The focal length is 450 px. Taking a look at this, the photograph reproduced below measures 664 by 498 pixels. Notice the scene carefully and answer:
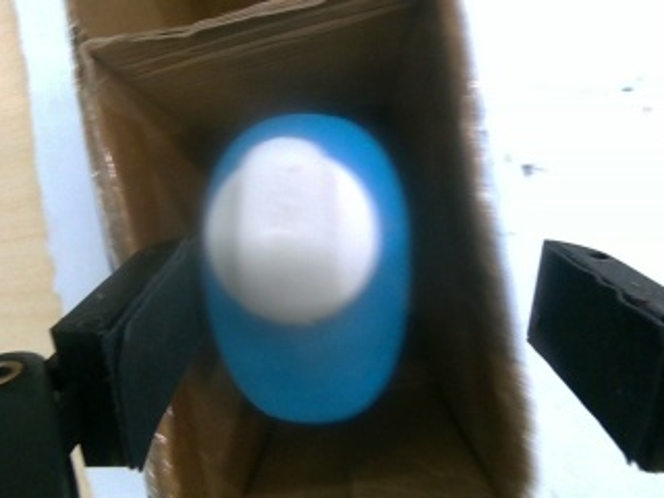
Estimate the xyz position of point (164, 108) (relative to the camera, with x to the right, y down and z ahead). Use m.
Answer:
(-0.058, -0.049, 0.156)

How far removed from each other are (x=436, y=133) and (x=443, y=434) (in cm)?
11.0

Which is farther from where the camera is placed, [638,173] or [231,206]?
[638,173]

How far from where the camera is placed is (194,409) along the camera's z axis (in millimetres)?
138

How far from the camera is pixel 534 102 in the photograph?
0.274 meters

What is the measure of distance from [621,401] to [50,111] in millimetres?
341

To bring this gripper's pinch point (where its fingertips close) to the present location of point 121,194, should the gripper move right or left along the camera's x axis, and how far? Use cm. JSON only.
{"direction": "left", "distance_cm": 6.4}

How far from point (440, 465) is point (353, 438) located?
0.042m

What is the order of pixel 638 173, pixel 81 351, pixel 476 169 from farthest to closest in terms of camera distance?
1. pixel 638 173
2. pixel 476 169
3. pixel 81 351

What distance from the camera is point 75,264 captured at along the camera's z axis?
29.3cm

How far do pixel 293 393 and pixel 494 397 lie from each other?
0.051 m

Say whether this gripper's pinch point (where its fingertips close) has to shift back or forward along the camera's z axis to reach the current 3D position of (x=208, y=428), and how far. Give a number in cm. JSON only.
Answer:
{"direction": "forward", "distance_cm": 3.4}

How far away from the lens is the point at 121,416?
0.066 m

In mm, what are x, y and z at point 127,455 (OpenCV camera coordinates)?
(-31, 32, 68)

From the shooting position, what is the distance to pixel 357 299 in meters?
0.087

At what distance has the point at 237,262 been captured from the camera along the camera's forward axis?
3.11 inches

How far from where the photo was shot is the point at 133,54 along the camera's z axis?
4.77 inches

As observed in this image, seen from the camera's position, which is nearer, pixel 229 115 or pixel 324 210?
pixel 324 210

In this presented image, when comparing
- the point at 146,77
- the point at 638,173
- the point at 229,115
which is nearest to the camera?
the point at 146,77

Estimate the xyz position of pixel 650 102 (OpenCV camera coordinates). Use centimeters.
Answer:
(19.0, -8.7, 27.1)

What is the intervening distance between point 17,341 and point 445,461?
297 millimetres

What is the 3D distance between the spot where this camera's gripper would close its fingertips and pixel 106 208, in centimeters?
7.0

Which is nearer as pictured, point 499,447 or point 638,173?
point 499,447

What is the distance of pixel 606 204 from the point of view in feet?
0.889

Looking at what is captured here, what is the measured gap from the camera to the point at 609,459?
0.883ft

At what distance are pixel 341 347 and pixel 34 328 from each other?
29.1 centimetres

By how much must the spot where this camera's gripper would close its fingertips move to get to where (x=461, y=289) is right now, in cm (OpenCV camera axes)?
(3.1, 0.4, 2.0)
